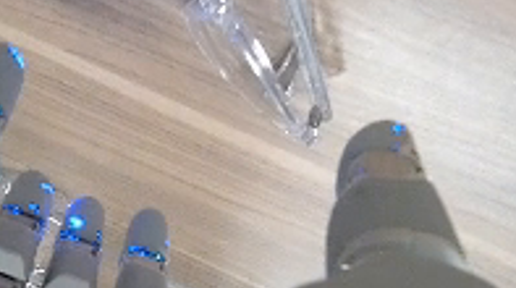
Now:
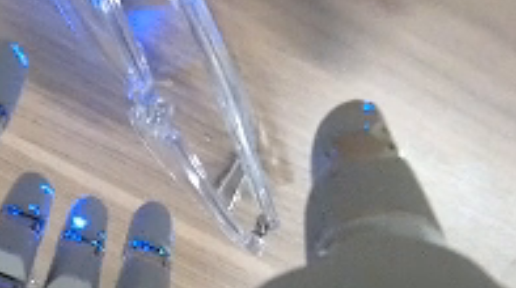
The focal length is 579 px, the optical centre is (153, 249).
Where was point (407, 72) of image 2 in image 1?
out of view
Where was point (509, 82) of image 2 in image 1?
out of view
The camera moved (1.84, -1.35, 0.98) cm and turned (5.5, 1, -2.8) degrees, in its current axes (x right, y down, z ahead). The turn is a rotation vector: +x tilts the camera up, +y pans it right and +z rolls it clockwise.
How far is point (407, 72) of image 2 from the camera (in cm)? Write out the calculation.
Same point in image 1: out of view, so can't triangulate
Depth by eye ≈ 14.8 cm
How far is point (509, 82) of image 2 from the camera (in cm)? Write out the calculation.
Same point in image 1: out of view, so can't triangulate
Depth by eye ≈ 13.9 cm
